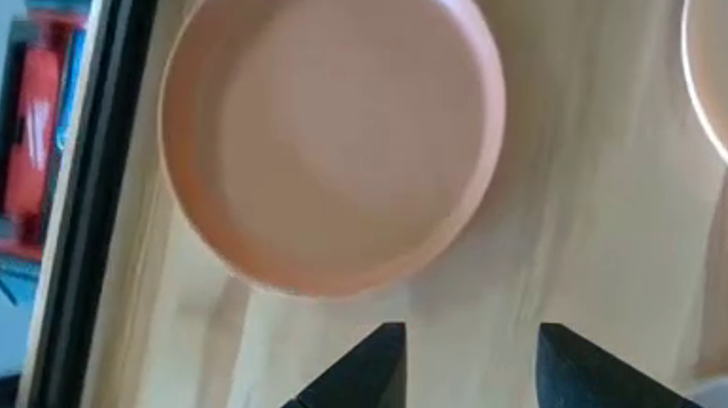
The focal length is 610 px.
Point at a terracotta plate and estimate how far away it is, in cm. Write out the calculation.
Location: (333, 97)
Edges: (171, 178), (496, 53)
Size in pixels = √((496 - 171)² + (178 - 53)²) = 348 px
Real size ≈ 18.5 cm
Distance = focal length × real size / size in pixels = 610 × 18.5 / 348 = 32.4 cm
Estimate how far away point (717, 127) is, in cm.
27.3
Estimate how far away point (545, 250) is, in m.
0.304
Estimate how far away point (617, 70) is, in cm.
29.6
